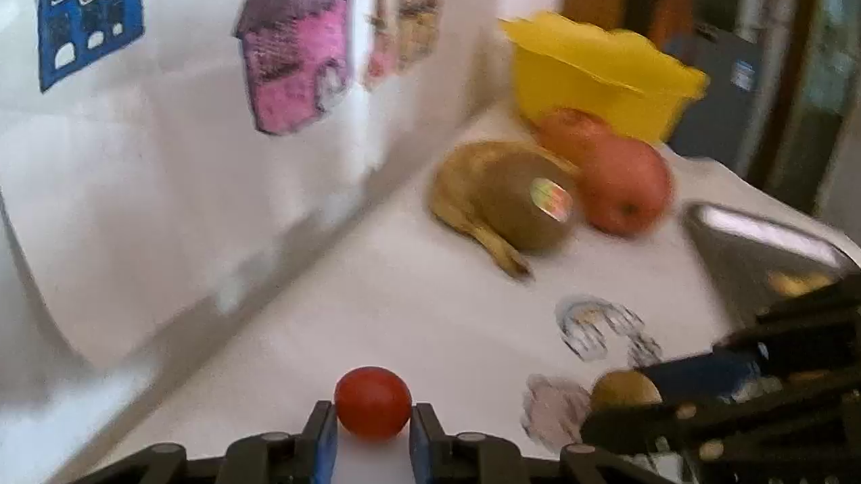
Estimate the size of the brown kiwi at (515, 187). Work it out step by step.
Real size ≈ 5.8 cm
Opposite edges: (486, 164), (569, 231)
Size in pixels = √((569 - 486)² + (231 - 164)²) = 107 px
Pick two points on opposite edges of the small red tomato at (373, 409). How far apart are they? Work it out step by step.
Real size ≈ 2.3 cm
Opposite edges: (373, 366), (373, 440)
Size in pixels = 440 - 366 = 74 px
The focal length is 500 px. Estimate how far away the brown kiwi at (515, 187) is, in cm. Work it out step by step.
Depth = focal length · real size / size in pixels = 500 · 5.8 / 107 = 27.1 cm
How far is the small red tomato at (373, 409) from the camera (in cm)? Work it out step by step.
Depth = focal length · real size / size in pixels = 500 · 2.3 / 74 = 15.5 cm
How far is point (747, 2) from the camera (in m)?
1.49
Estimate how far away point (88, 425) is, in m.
0.14
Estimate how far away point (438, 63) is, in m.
0.35
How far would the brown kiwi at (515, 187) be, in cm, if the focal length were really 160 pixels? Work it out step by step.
Depth = focal length · real size / size in pixels = 160 · 5.8 / 107 = 8.7 cm
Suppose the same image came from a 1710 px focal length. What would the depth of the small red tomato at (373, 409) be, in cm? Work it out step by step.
Depth = focal length · real size / size in pixels = 1710 · 2.3 / 74 = 53.1 cm
